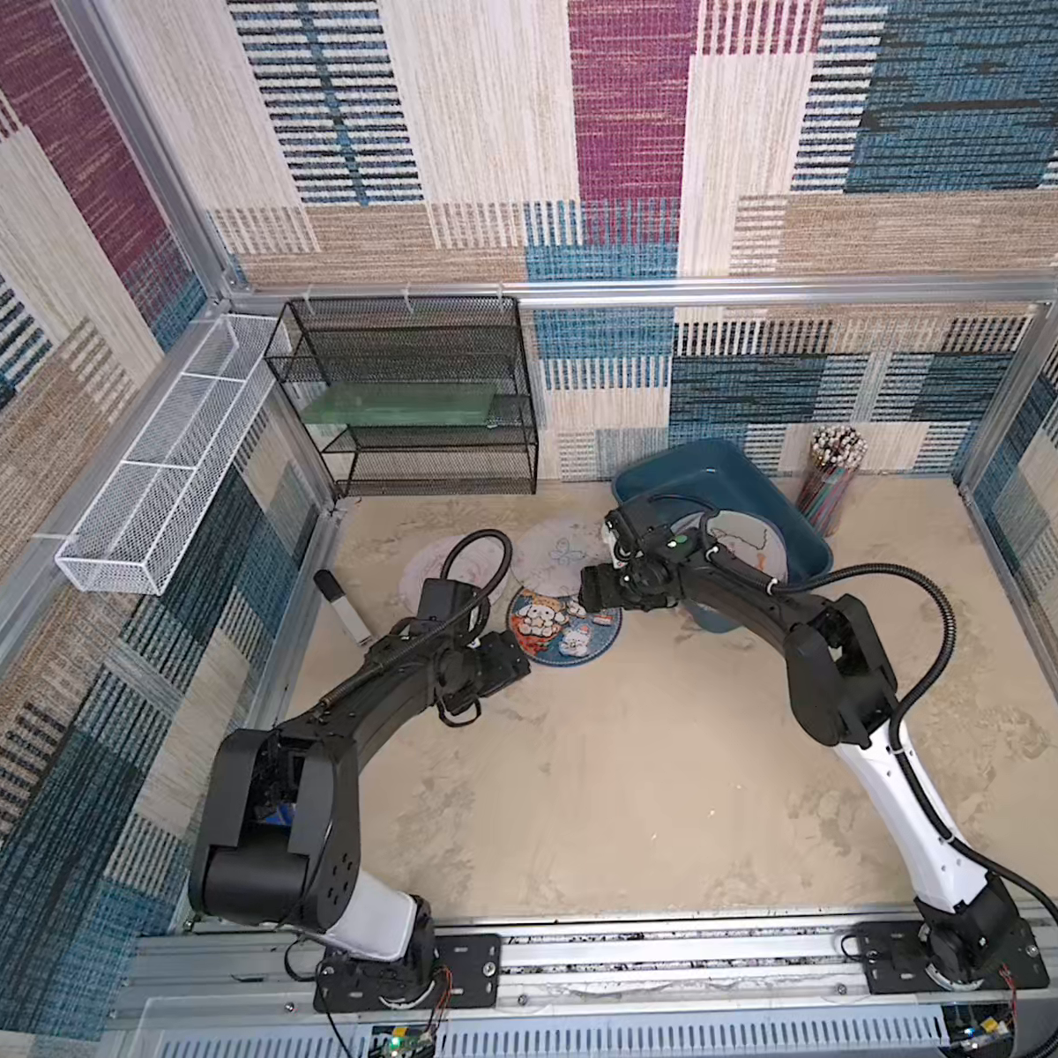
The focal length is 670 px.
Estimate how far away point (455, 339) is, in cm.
104.4
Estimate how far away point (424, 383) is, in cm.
109.8
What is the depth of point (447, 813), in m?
0.868
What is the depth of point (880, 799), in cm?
66.8
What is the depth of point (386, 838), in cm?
84.4
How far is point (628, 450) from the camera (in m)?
1.219
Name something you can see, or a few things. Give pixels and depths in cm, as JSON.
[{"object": "cup of colored pencils", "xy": [838, 450], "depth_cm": 102.7}, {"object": "black wire shelf rack", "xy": [406, 400], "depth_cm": 102.7}, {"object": "green board on shelf", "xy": [345, 405], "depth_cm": 100.2}]
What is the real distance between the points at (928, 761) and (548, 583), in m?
0.612
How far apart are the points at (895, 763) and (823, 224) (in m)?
0.697
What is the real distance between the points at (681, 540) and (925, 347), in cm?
57.2
